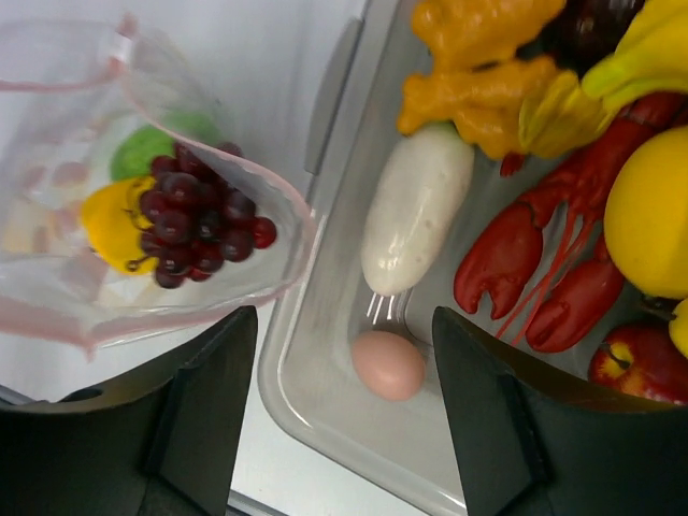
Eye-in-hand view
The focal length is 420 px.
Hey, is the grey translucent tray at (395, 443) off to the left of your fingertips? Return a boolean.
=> False
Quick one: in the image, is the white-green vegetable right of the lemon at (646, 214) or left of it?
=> Left
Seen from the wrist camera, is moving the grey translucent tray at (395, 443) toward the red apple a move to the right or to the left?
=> Right
